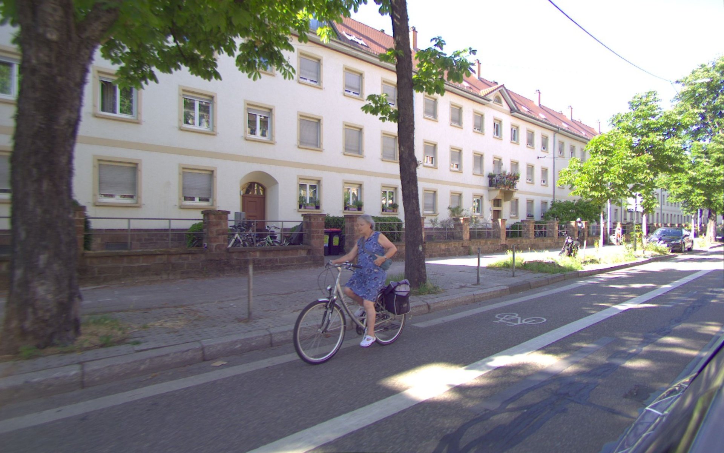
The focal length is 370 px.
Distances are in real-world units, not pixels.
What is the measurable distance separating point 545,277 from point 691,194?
27.1 m

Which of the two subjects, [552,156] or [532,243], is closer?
[532,243]

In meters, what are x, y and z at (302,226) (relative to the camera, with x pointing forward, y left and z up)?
(11.72, 1.70, -0.12)

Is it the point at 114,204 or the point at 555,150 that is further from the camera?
the point at 555,150

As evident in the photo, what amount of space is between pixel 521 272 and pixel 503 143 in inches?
841

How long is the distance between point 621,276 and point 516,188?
19.0 meters

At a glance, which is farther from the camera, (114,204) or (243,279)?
(114,204)

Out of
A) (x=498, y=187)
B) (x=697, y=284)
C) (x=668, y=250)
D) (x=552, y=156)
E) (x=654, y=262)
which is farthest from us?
(x=552, y=156)

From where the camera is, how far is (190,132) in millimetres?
14906

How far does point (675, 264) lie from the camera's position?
14.7m

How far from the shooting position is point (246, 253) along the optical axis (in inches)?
397

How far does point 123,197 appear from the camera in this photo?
1366 cm

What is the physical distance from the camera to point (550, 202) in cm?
3467

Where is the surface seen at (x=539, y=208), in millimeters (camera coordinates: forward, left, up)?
(33290, -16162, 1183)

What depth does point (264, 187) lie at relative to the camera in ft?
57.9

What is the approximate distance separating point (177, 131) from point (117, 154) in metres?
2.25

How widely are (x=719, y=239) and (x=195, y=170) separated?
40345 millimetres

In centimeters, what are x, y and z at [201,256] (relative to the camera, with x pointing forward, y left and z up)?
(936, 388, -84)

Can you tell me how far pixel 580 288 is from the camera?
9.15 m

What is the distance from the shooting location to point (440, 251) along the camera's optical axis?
599 inches

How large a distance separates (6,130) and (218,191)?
6.67 meters

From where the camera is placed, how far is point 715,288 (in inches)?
352

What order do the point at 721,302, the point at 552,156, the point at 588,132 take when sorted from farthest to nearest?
the point at 588,132, the point at 552,156, the point at 721,302
